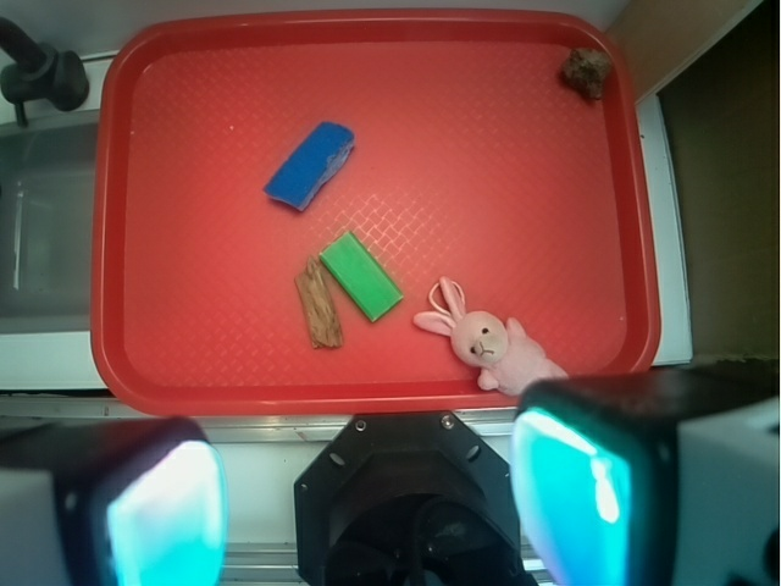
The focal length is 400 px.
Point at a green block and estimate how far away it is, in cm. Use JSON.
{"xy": [361, 276], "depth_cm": 27.9}
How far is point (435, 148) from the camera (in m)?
0.299
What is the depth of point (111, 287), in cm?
27.9
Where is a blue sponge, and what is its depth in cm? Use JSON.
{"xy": [309, 166], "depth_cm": 28.0}
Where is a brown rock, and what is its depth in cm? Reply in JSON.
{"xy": [586, 71], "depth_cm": 29.6}
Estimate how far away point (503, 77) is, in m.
0.306
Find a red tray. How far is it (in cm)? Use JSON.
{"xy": [513, 148], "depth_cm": 30.0}
